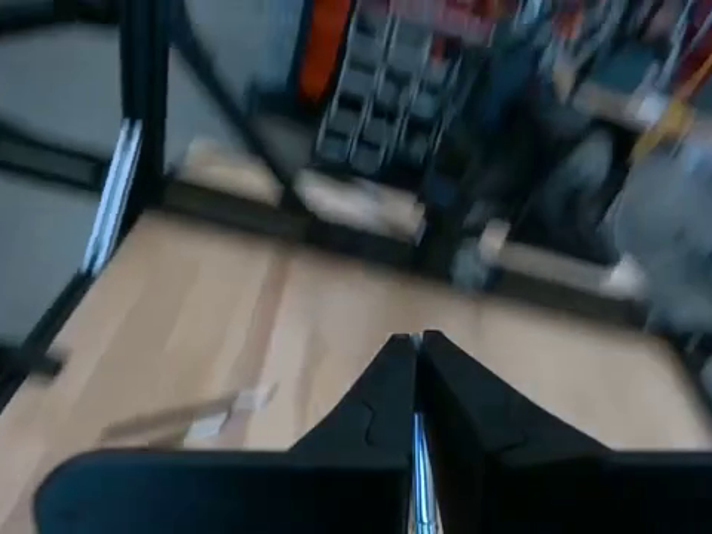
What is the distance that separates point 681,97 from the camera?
185.3 centimetres

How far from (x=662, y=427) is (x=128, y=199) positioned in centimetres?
65.5

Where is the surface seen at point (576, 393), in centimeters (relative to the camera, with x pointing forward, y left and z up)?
(54.6, -25.4, -14.6)

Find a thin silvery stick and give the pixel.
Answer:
(417, 467)

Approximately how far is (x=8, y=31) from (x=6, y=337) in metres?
0.411

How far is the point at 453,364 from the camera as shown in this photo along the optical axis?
0.087 meters

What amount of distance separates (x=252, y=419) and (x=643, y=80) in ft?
6.389

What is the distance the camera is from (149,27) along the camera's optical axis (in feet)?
1.455

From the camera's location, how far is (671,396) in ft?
1.911

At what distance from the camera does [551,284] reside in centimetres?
67.0

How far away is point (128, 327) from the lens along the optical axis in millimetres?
463

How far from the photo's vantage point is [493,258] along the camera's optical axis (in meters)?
0.668

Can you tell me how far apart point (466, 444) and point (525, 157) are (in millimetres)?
404

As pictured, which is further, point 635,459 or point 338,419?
point 338,419

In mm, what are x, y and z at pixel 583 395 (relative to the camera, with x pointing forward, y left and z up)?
(546, -263, -148)

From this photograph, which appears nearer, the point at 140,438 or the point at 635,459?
the point at 635,459

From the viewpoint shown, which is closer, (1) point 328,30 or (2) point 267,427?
(2) point 267,427

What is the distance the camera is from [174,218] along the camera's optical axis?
1.929 ft
